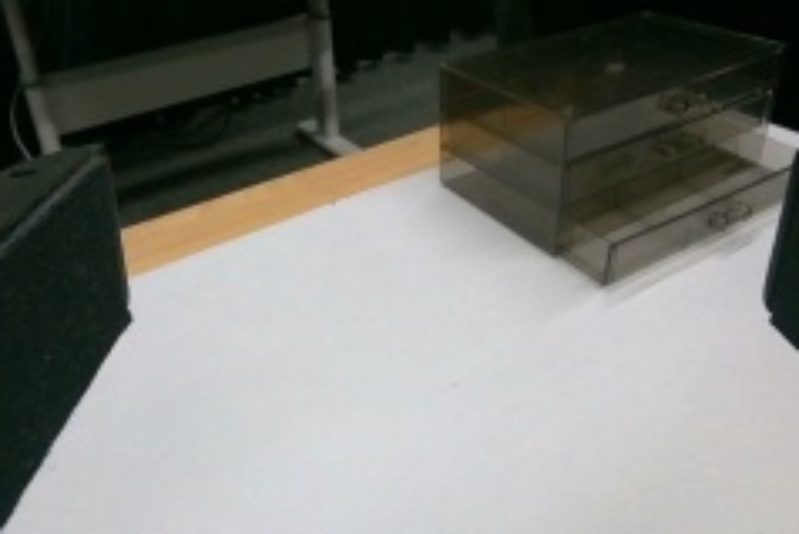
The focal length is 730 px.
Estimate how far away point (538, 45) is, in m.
0.570
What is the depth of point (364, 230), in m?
0.538
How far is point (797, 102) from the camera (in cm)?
87.8
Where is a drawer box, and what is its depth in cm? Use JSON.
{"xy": [616, 142], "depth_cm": 48.1}
